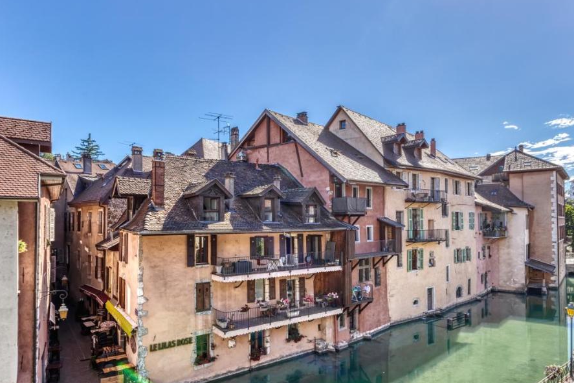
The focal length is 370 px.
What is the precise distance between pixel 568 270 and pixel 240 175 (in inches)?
2027

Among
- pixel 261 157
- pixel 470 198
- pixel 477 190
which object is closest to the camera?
pixel 261 157

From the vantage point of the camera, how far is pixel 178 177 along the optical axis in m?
19.3

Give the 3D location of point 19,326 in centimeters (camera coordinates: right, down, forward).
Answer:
(-905, 456, 1152)

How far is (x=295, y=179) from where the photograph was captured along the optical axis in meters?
25.2

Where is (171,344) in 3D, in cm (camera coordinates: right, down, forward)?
(-521, 689, 1589)

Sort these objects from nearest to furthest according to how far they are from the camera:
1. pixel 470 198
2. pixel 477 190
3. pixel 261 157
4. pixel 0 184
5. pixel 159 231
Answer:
pixel 0 184
pixel 159 231
pixel 261 157
pixel 470 198
pixel 477 190

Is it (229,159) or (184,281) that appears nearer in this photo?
(184,281)

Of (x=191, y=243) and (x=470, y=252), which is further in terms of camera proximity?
(x=470, y=252)

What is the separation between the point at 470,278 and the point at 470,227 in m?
4.83

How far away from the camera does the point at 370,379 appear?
18950mm

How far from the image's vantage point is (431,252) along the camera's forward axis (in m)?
30.6

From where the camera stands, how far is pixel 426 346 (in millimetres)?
23708

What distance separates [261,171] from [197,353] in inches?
469

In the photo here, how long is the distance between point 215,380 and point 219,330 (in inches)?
108

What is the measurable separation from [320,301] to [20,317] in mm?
14700

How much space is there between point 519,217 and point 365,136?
21774 millimetres

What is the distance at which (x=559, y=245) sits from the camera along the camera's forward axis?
139ft

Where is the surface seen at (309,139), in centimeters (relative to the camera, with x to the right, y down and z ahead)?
(147, -351, 2614)

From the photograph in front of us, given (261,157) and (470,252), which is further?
(470,252)

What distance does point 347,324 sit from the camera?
76.2 feet

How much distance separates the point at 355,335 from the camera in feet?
77.9

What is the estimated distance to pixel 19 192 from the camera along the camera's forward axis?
10.5 m
